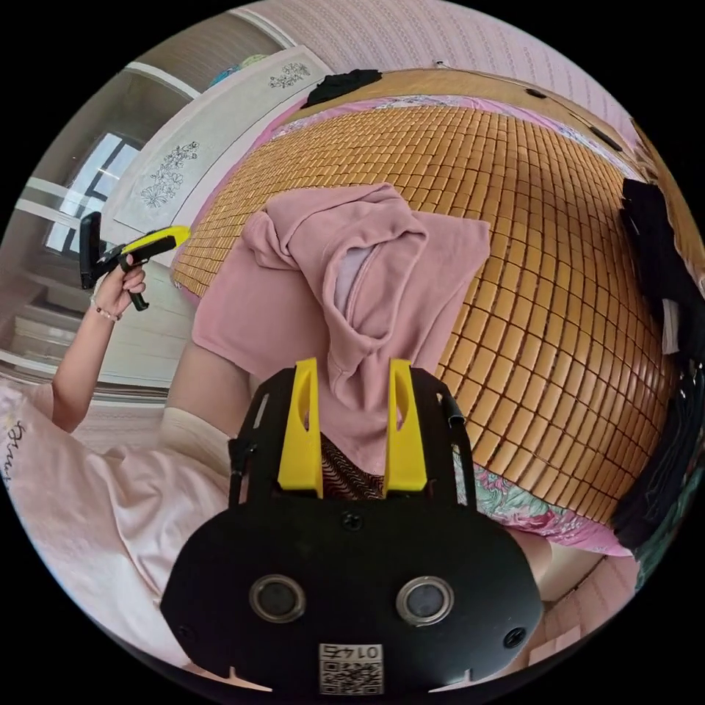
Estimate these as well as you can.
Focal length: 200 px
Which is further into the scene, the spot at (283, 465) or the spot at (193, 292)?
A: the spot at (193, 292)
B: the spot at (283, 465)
A: the spot at (193, 292)
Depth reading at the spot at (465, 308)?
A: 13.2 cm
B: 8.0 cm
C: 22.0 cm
C: 22.0 cm
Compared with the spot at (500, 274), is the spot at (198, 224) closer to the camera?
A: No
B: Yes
A: No
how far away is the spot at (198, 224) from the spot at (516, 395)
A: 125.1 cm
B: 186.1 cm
A: 125.1 cm
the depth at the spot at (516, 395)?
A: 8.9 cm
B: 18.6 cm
B: 18.6 cm
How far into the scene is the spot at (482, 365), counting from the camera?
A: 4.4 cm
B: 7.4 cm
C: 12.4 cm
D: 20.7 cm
D: 20.7 cm
